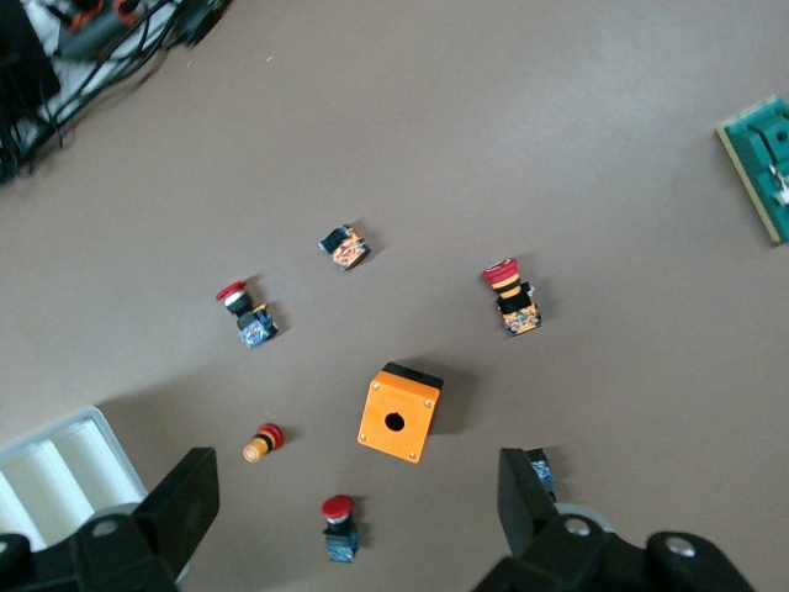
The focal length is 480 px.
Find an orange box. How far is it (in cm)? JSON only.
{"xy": [401, 413], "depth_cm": 50.6}
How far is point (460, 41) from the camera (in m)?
0.474
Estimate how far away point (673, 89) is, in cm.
43.7
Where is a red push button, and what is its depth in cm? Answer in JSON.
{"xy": [338, 526], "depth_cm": 60.5}
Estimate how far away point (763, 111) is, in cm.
40.4
